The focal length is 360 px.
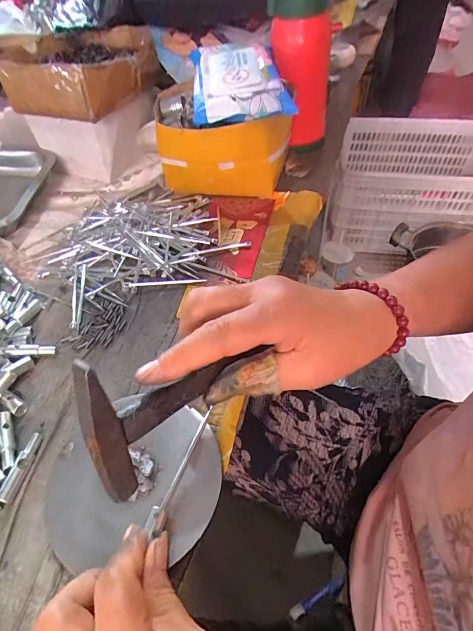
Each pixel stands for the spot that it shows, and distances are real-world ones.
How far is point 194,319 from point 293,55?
1.528 feet

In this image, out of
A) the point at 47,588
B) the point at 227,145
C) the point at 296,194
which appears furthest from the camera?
the point at 296,194

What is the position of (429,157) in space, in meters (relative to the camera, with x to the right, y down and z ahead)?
(0.834, -0.683, 1.565)

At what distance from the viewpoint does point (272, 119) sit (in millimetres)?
408

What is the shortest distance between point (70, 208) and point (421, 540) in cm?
53.7

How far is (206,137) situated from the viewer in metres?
0.422

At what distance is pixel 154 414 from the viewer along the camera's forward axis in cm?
19.7

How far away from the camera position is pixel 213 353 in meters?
0.197

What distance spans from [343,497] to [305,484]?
4.4cm

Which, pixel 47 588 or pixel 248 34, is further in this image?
pixel 248 34

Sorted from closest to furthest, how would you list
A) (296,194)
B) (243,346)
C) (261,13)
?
1. (243,346)
2. (296,194)
3. (261,13)

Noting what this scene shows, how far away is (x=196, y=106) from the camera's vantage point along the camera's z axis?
407mm

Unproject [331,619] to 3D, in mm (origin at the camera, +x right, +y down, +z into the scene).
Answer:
(99, 314, 376)

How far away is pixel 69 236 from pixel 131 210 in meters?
0.092

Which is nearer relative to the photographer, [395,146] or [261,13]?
[261,13]

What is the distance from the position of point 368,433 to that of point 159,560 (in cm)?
28.0

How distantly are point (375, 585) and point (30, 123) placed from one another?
691 millimetres

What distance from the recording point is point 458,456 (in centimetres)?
25.5

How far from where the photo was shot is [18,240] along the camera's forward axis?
47.6 cm

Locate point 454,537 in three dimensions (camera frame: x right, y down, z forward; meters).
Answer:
(0.141, 0.143, 0.234)

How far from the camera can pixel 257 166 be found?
45.1 cm

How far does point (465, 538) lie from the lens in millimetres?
227

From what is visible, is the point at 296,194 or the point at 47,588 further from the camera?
the point at 296,194
